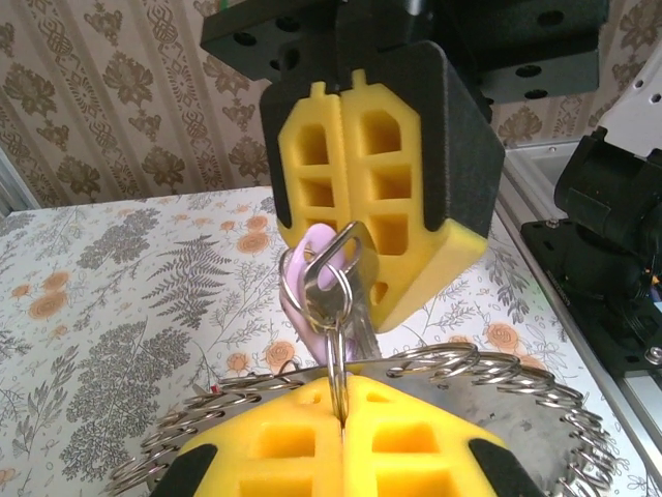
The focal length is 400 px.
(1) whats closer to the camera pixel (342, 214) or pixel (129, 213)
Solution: pixel (342, 214)
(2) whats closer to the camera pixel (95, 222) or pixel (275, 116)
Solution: pixel (275, 116)
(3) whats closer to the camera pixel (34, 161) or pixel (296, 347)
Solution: pixel (296, 347)
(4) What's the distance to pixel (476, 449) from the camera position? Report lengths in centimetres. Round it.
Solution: 6
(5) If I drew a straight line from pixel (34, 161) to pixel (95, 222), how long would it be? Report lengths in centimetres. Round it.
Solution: 17
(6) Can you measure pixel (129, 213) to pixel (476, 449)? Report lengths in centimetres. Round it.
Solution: 62
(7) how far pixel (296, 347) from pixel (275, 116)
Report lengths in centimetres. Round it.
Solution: 30
